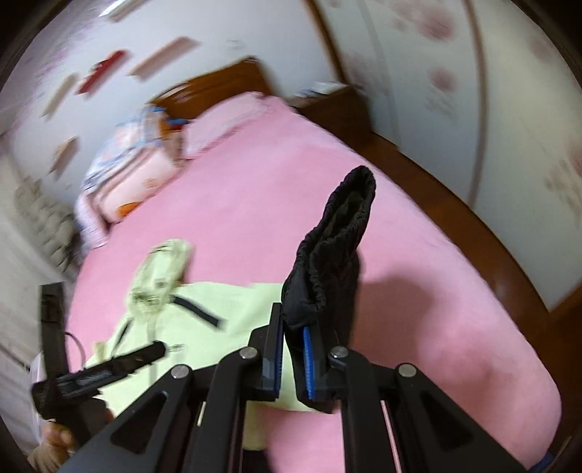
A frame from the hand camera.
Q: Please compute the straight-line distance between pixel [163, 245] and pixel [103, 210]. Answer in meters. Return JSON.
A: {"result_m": 0.938}
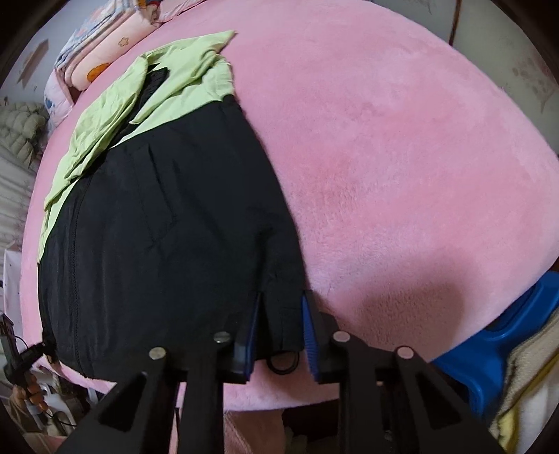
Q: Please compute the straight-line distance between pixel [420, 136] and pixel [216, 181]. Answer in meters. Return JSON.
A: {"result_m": 0.156}
